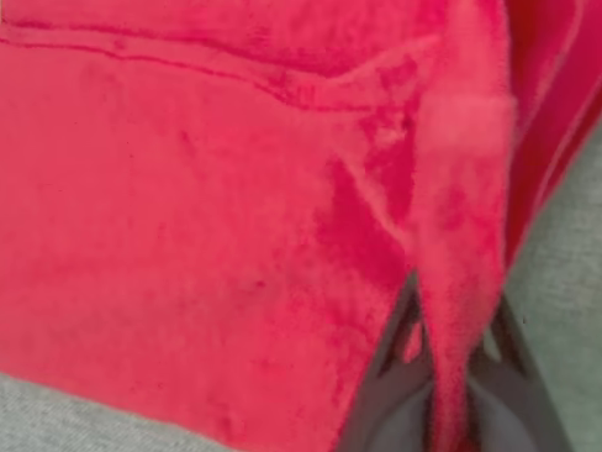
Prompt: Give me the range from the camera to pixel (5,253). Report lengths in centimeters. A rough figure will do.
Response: I'd estimate 15 cm.

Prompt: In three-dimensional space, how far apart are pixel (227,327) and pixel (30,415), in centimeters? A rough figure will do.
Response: That's roughly 6 cm.

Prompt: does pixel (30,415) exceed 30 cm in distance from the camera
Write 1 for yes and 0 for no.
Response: 0

